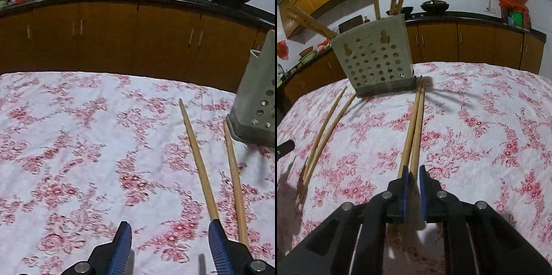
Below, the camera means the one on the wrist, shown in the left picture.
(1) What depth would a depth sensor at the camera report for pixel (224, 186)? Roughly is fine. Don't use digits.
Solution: Nineteen centimetres
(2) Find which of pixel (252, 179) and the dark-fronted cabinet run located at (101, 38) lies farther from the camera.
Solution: The dark-fronted cabinet run located at (101, 38)
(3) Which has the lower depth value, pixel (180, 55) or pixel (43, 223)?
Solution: Pixel (43, 223)
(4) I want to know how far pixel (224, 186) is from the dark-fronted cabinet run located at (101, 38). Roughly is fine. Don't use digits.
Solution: One hundred thirty-four centimetres
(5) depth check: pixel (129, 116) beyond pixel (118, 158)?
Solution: Yes
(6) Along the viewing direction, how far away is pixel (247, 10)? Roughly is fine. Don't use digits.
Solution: One hundred forty-two centimetres
